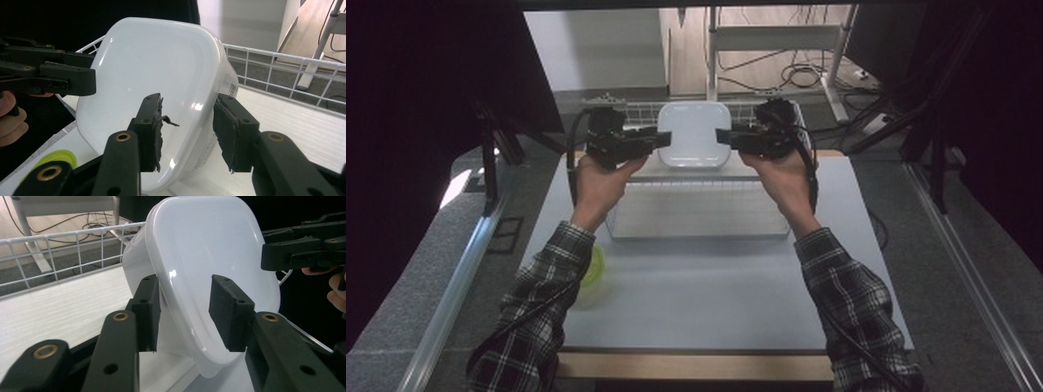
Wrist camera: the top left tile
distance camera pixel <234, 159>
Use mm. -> Approximately 77 millimeters
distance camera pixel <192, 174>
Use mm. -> Approximately 155 millimeters
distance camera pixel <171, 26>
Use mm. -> Approximately 168 millimeters
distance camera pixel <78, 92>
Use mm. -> Approximately 142 millimeters
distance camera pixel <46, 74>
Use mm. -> Approximately 140 millimeters
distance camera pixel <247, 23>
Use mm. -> Approximately 1501 millimeters
